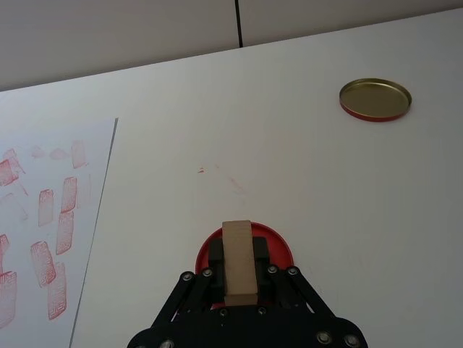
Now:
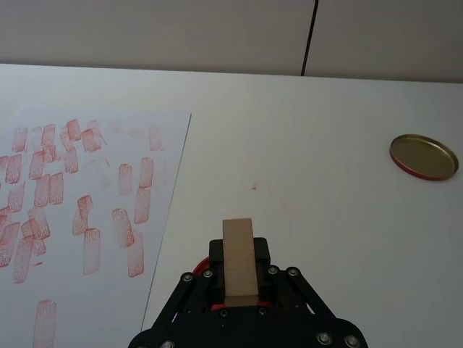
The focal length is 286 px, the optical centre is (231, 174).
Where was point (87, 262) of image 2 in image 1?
[3, 315]
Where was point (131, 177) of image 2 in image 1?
[52, 202]
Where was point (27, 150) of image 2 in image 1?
out of view
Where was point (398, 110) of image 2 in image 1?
[341, 59]
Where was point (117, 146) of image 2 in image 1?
[36, 173]
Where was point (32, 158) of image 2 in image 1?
out of view
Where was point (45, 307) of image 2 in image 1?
out of view
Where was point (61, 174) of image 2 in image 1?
out of view
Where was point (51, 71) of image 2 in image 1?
out of view
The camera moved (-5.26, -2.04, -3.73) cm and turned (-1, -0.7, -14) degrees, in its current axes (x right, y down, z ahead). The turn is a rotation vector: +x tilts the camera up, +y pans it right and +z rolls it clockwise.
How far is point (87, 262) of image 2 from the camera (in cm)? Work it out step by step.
In image 1: (3, 315)
Lens distortion: small
Corrected for the turn = (3, 315) rotated by (1, 0.7, 14) degrees = (-16, 250)
Shift in x = -16 - 87 = -103 px
Pixels from centre = -16 - 231 = -247 px
Depth = (focal length * move right - pixels from centre * move ahead) / shift = (286 * (-5.26) - (-247) * (-3.73)) / (-103) = (-1504.36 - 921.31) / (-103) = -2425.67 / (-103) = 23.6 cm
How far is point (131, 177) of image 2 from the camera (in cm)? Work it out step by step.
In image 1: (52, 202)
Lens distortion: small
Corrected for the turn = (52, 202) rotated by (1, 0.7, 14) degrees = (56, 153)
Shift in x = 56 - 131 = -75 px
Pixels from centre = 56 - 231 = -175 px
Depth = (focal length * move right - pixels from centre * move ahead) / shift = (286 * (-5.26) - (-175) * (-3.73)) / (-75) = (-1504.36 - 652.75) / (-75) = -2157.11 / (-75) = 28.8 cm
